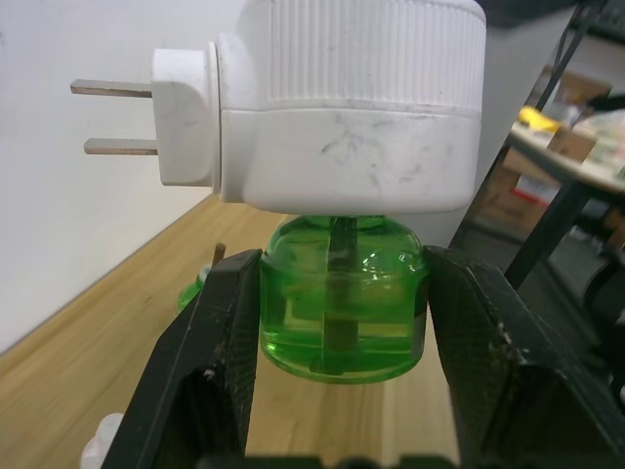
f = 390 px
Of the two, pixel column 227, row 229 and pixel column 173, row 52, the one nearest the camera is pixel column 173, row 52.
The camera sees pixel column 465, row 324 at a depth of seven centimetres.
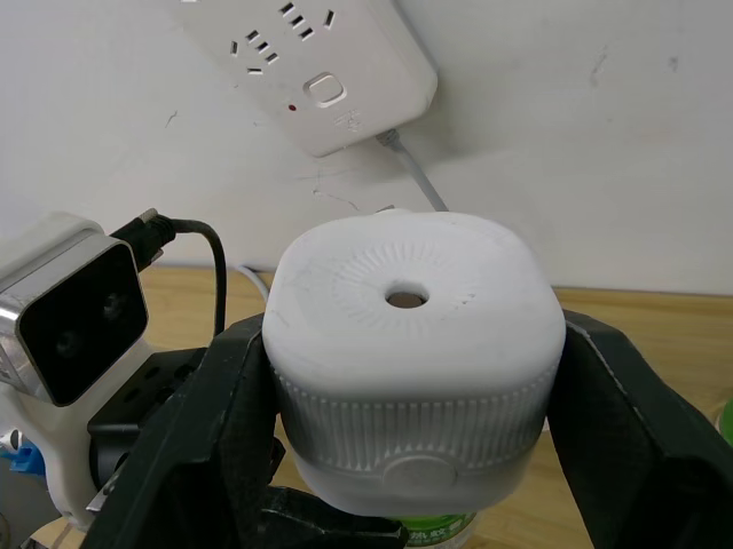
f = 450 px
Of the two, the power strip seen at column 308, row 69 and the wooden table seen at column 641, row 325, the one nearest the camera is the power strip.
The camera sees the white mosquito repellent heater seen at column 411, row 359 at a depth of seven centimetres.
